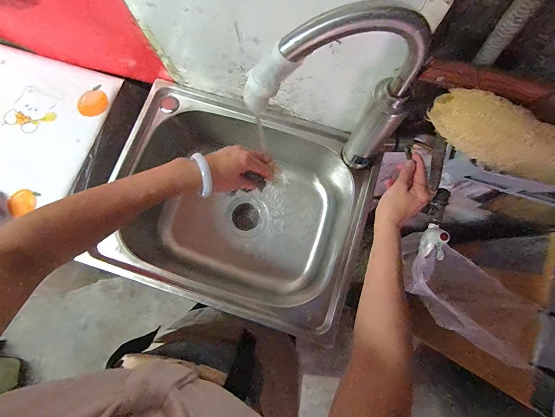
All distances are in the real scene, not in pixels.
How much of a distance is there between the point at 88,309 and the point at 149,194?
1.21 m

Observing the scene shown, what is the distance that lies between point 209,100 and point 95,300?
1.11m

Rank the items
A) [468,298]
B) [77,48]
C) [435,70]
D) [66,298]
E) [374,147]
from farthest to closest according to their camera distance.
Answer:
[66,298] → [468,298] → [77,48] → [374,147] → [435,70]

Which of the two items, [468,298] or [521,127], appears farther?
[468,298]

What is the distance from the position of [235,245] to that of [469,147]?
0.56m

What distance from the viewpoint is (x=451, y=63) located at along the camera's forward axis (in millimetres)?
312

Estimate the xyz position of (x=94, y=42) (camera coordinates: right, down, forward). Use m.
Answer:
(-0.359, -0.325, 0.568)

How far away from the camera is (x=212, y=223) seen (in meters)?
0.75

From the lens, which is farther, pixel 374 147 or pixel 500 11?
pixel 374 147

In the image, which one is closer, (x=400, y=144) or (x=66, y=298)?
(x=400, y=144)

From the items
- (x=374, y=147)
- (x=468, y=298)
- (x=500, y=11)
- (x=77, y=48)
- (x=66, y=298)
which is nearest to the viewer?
(x=500, y=11)

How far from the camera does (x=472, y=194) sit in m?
0.66

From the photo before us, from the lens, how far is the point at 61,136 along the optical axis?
605 mm

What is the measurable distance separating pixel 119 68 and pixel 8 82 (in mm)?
257

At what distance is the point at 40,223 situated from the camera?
0.29 meters

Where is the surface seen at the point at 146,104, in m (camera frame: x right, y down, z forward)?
(-0.270, -0.212, 0.593)

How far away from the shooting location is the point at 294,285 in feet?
2.20

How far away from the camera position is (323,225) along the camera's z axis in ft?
2.28

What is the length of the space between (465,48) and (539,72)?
0.263 ft

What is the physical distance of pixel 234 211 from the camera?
74.9 cm

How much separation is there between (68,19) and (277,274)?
0.66 meters

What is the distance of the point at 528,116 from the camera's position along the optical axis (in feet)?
0.93

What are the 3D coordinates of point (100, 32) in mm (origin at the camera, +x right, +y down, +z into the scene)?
(-337, -333, 549)
